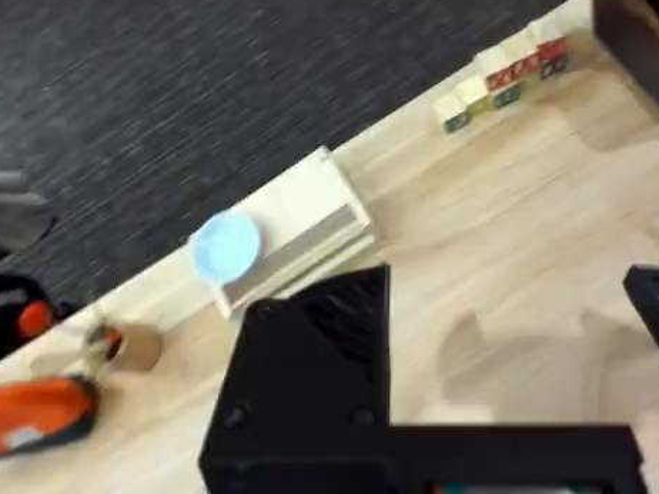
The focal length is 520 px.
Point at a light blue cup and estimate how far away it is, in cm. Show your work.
Location: (226, 242)
Edge pixels: (197, 275), (252, 220)
Apparent size = √((252 - 197)² + (275 - 220)²) = 78 px
Real size ≈ 8.0 cm
Distance from the camera = focal length · real size / apparent size = 520 · 8.0 / 78 = 53.3 cm
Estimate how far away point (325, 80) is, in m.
1.746
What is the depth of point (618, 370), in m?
0.476
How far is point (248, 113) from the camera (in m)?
1.789
